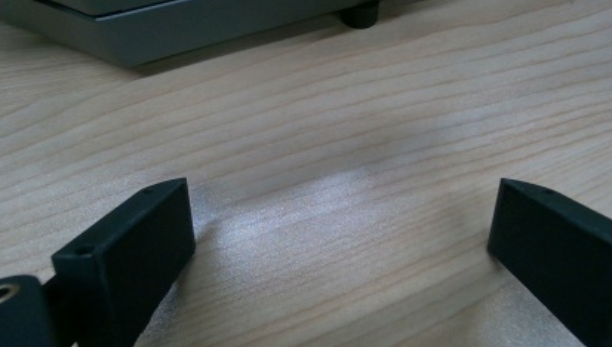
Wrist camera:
Operator: Which is further into the scene, point (507, 144) or point (343, 301)?
Robot: point (507, 144)
Operator: Tell me the distance from the viewpoint to point (562, 251). Give it in centimetres.
Robot: 5.8 centimeters
Operator: I'd like the distance from the camera to point (571, 149). Give it in centimetres.
Robot: 9.6 centimeters
Operator: Estimate, in the real 3D scene, the distance from point (343, 301) to point (507, 144). Give it in centimetres.
Robot: 6.9 centimeters
Operator: Between point (265, 160) and point (180, 184), which is further from where the shot was taken?
Robot: point (265, 160)
